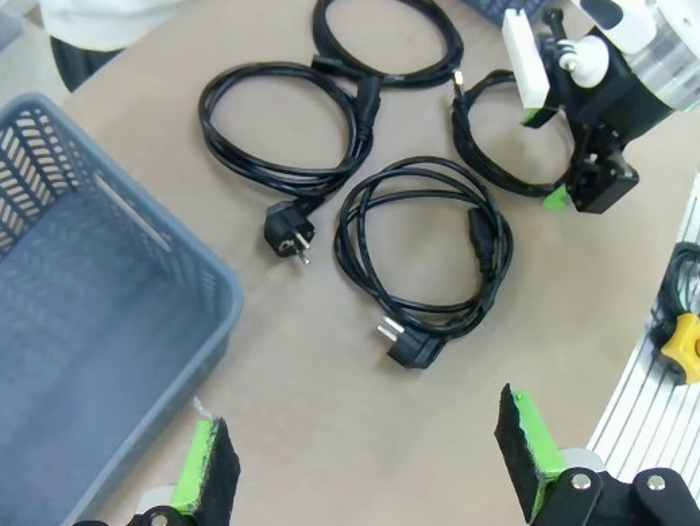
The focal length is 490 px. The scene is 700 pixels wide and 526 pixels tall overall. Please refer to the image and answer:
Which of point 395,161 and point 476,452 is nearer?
point 476,452

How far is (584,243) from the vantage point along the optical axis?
1.537ft

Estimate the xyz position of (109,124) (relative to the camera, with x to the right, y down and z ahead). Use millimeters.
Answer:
(-224, -131, 408)

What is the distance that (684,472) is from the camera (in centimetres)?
56.7

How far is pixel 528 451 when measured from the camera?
10.9 cm

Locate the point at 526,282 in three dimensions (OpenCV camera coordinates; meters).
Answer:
(0.166, 0.017, 0.440)

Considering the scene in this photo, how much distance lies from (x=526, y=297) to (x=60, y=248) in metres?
0.42

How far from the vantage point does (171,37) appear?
0.45 metres

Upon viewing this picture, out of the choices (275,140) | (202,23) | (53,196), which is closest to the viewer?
(53,196)

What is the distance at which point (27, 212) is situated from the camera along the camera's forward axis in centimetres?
34.4

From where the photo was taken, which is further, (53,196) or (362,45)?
(362,45)

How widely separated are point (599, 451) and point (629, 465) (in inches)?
2.52

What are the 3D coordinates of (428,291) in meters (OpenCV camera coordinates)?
(0.067, 0.025, 0.417)

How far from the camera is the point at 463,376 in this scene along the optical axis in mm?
400

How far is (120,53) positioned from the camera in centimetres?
43.6

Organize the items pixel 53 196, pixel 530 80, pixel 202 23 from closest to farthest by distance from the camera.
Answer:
1. pixel 530 80
2. pixel 53 196
3. pixel 202 23

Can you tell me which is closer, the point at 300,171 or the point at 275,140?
the point at 300,171

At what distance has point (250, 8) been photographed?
1.569 ft

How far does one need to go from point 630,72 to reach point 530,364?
26.5 centimetres

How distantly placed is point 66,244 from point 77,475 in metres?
0.19

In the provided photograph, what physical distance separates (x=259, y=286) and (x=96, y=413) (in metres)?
0.17

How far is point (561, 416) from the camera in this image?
16.00 inches

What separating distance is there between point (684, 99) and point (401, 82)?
0.28 meters
